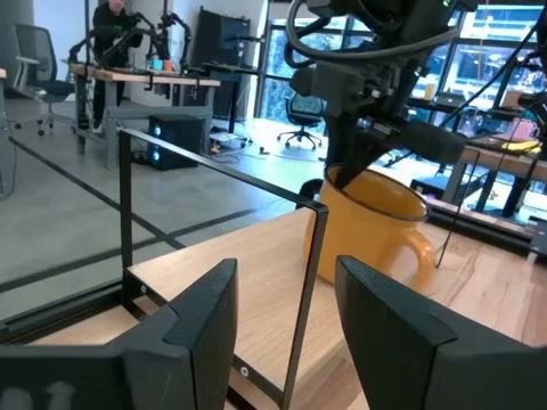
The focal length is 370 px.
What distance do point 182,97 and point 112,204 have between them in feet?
4.623

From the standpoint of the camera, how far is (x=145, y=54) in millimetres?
3413

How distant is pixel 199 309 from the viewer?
71 mm

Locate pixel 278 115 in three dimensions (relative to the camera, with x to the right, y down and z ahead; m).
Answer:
(0.060, -1.246, 5.172)

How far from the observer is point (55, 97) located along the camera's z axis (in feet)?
12.085

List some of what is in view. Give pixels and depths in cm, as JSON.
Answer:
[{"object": "black rod shelf", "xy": [129, 205], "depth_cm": 33.4}, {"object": "yellow-orange mug", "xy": [373, 228], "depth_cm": 34.7}]

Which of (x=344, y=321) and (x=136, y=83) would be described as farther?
(x=136, y=83)

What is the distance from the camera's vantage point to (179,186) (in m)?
3.156

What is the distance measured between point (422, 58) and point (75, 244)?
214.8 cm

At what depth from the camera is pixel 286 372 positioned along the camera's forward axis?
0.793ft

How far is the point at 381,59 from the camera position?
11.95 inches

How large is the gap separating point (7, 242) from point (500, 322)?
2.295 metres

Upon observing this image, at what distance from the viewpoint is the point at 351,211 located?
0.348 m

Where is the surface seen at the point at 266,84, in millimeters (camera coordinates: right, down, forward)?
(-113, -1663, 5123)

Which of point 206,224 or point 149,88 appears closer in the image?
point 206,224

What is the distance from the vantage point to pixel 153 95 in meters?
3.502

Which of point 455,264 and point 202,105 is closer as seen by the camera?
point 455,264

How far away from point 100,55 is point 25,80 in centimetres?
126.2
